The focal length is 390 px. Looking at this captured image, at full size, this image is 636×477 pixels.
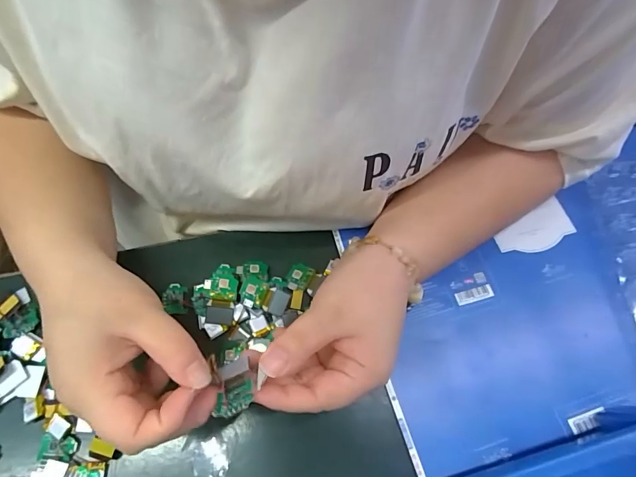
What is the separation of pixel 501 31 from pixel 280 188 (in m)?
0.146

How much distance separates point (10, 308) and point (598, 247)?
1.649 feet

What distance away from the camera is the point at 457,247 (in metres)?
0.296

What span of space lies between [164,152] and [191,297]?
0.408 feet

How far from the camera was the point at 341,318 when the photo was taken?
228mm

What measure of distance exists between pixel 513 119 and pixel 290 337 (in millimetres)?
212

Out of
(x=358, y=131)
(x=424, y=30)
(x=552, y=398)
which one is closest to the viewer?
(x=424, y=30)

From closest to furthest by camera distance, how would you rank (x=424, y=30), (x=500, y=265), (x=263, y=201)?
(x=424, y=30) → (x=263, y=201) → (x=500, y=265)

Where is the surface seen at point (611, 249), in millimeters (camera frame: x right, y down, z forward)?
(264, 10, 354)

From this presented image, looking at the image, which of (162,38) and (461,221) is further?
(461,221)

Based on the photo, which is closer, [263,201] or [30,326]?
[263,201]

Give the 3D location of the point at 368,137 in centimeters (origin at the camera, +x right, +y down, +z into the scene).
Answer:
(2.9, -5.7, 22.8)

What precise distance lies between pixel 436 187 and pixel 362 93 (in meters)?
0.109

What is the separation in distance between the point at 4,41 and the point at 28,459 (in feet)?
0.884

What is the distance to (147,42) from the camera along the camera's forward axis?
0.205 m

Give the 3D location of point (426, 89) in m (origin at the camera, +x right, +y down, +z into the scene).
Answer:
(0.058, -0.080, 0.216)

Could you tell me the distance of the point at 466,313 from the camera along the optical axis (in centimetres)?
32.5

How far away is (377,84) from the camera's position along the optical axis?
0.207 meters

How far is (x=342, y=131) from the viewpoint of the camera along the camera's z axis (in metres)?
0.225

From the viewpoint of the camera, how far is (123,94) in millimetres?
223

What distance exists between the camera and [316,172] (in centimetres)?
24.6

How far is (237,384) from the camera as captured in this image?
0.741 ft

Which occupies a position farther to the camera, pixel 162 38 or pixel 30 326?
pixel 30 326
